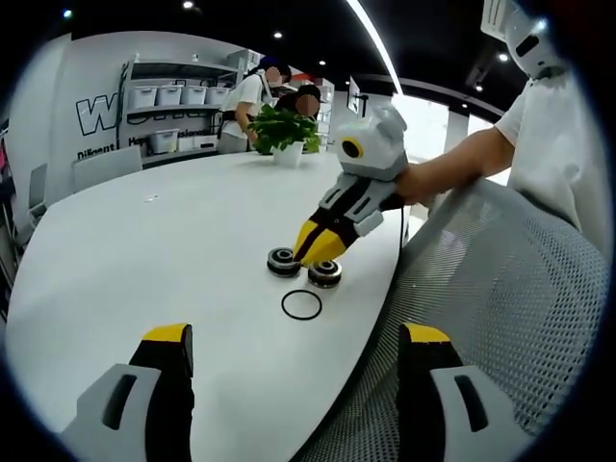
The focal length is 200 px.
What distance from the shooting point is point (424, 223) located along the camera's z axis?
0.34 metres

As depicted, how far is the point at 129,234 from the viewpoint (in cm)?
28.5

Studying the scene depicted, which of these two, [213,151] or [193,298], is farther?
[213,151]

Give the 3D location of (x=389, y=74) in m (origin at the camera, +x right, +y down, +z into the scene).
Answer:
(2.054, -3.889, 3.468)

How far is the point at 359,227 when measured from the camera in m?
0.20

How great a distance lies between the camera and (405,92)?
395.0cm

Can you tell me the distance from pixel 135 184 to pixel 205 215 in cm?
52.7

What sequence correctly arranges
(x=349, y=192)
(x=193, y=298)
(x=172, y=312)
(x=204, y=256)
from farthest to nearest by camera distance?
1. (x=204, y=256)
2. (x=349, y=192)
3. (x=193, y=298)
4. (x=172, y=312)

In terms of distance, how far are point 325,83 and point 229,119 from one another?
4.08 meters

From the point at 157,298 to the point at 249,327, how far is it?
118 millimetres

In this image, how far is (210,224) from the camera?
1.158 feet

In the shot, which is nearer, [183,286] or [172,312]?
[172,312]

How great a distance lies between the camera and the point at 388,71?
3322 millimetres

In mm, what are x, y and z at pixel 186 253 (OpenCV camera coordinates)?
(-175, 27, 267)

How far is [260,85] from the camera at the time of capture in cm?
115.9

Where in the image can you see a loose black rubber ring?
[300, 304]

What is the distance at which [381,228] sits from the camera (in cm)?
41.7

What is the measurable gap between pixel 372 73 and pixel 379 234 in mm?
5444
